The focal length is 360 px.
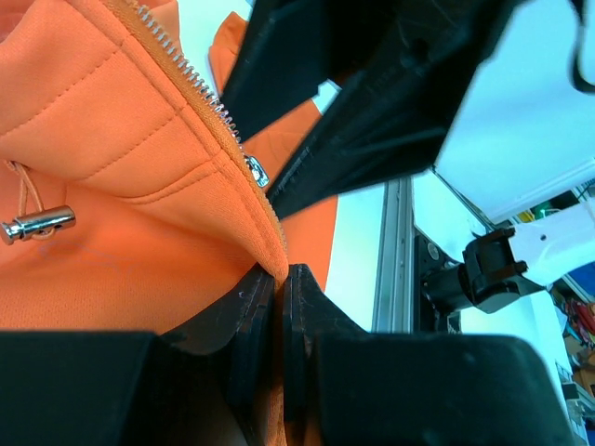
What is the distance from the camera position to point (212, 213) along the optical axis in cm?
12.8

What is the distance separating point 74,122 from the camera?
4.92 inches

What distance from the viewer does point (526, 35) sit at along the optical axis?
1.760 feet

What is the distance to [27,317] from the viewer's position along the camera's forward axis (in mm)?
151

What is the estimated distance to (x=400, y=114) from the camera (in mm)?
139

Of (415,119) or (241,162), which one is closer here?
(241,162)

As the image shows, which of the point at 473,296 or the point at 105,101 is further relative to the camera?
the point at 473,296

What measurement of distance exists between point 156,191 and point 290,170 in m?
0.05

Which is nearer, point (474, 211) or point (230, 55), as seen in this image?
point (230, 55)

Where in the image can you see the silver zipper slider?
(256,171)

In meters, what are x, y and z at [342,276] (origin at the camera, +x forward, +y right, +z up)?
(0.425, 0.057, -0.056)

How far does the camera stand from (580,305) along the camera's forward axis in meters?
2.50

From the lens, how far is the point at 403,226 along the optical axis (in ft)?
1.87

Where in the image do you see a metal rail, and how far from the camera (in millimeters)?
[395,252], 526 millimeters

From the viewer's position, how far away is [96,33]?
10.6cm

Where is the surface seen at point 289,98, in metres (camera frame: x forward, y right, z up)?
(0.176, -0.002, 0.063)

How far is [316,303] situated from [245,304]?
0.061 ft

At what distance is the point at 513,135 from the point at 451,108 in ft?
2.09

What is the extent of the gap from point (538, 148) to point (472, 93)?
17.3 centimetres
